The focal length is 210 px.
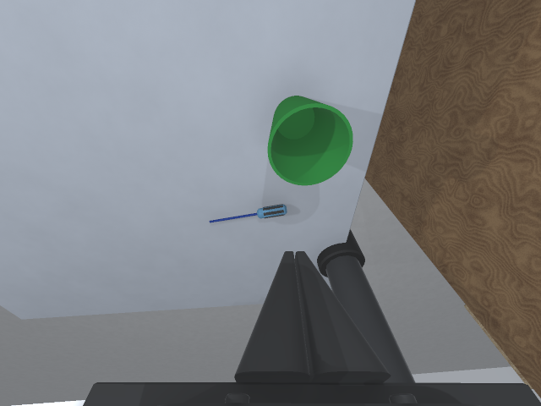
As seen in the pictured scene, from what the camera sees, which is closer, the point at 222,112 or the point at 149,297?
the point at 222,112

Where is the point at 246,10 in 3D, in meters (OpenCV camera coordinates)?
(-0.023, -0.180, 0.200)

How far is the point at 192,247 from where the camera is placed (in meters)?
0.388

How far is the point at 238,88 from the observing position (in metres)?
0.239

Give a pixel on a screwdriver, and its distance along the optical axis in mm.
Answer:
(262, 213), 330 mm

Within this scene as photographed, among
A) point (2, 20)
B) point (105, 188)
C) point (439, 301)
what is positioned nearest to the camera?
point (2, 20)

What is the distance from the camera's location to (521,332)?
0.413 meters

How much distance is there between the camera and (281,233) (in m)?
0.381

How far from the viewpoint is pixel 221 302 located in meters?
0.507

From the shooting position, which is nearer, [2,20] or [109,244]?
[2,20]

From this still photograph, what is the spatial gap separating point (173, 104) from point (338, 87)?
0.620 feet

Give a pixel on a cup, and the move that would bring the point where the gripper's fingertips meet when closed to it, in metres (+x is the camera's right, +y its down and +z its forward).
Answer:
(308, 141), offset (0.036, -0.099, 0.163)

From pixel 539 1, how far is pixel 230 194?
2.019ft

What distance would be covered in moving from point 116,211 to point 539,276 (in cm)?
72.8

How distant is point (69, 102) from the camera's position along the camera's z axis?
238mm

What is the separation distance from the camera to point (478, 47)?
468mm

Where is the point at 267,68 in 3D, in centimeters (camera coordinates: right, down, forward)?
(-0.3, -14.4, 22.9)

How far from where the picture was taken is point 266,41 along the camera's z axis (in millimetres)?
215

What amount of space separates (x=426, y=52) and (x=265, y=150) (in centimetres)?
66.2
